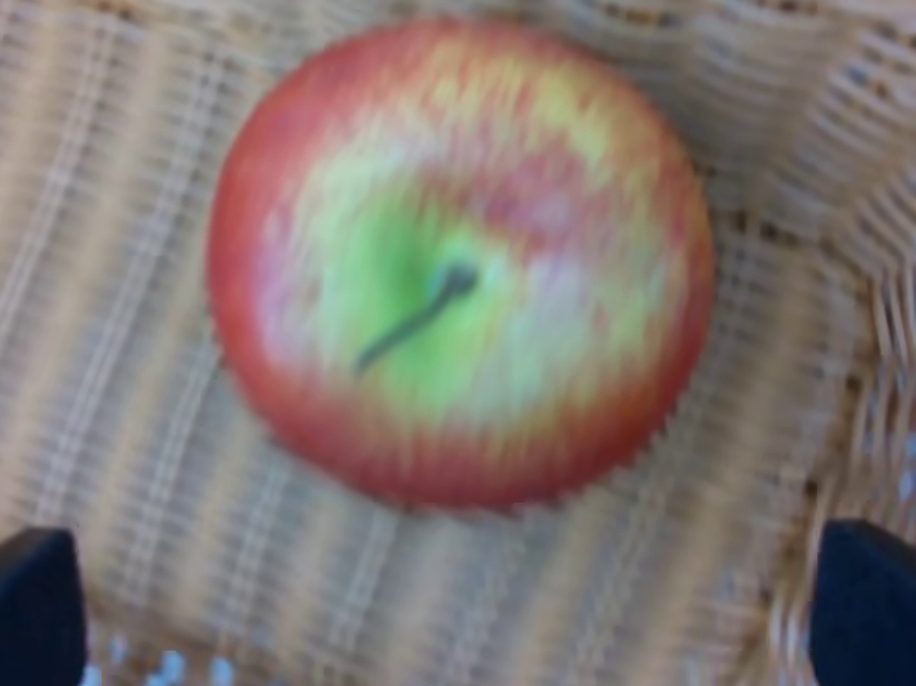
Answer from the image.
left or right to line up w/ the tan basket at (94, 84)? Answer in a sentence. From the hand's current position, the tan basket at (94, 84) is to the left.
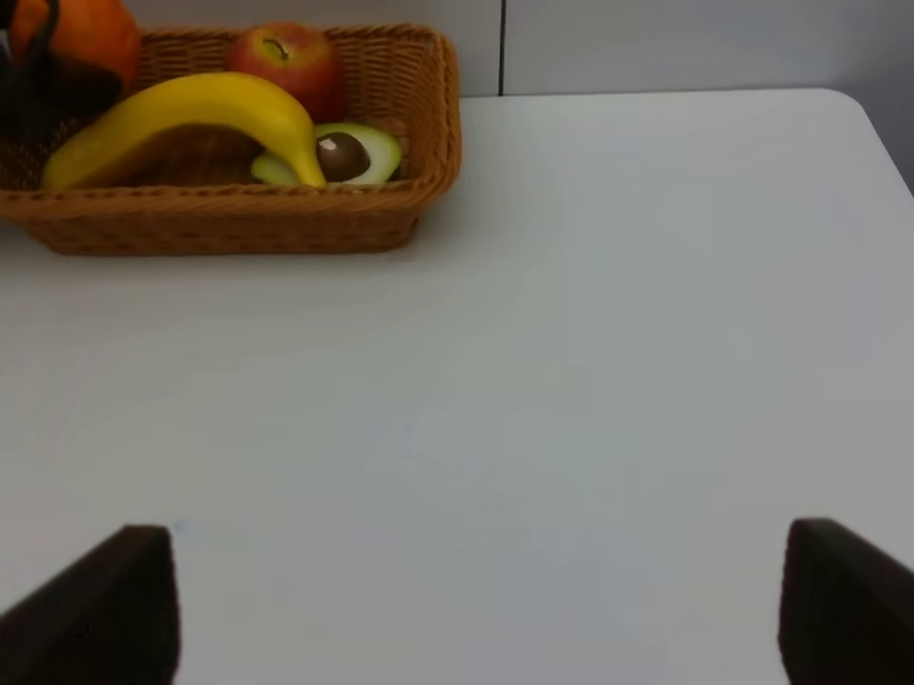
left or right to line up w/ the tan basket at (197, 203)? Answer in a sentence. From the hand's current position, the tan basket at (197, 203) is to the left.
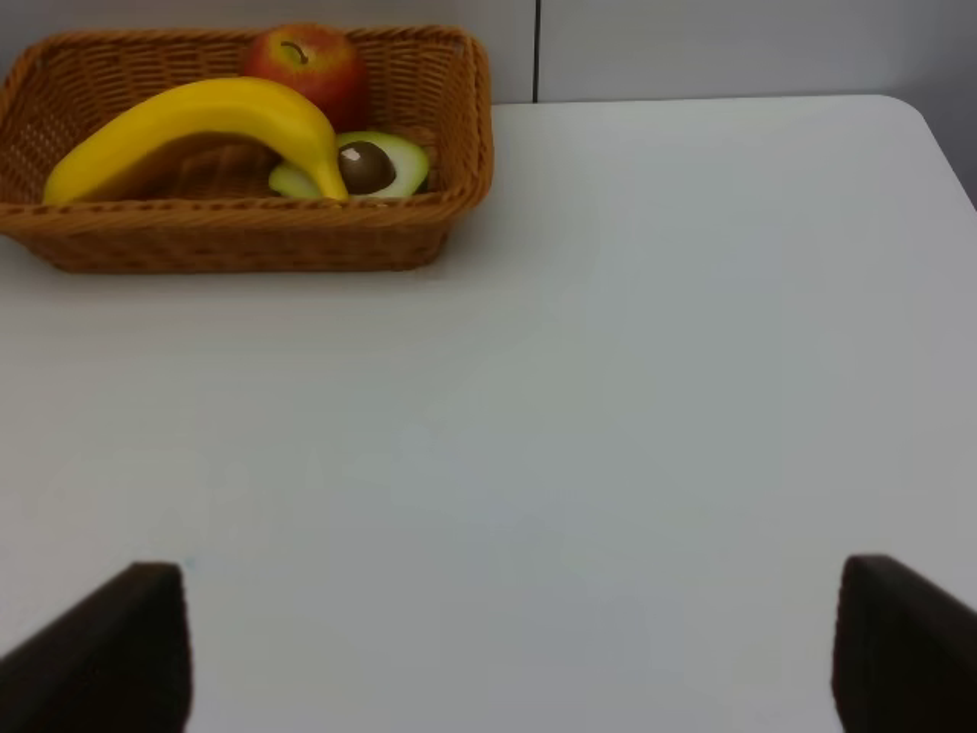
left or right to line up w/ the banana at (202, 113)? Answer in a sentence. From the hand's current position, the banana at (202, 113) is to the left.
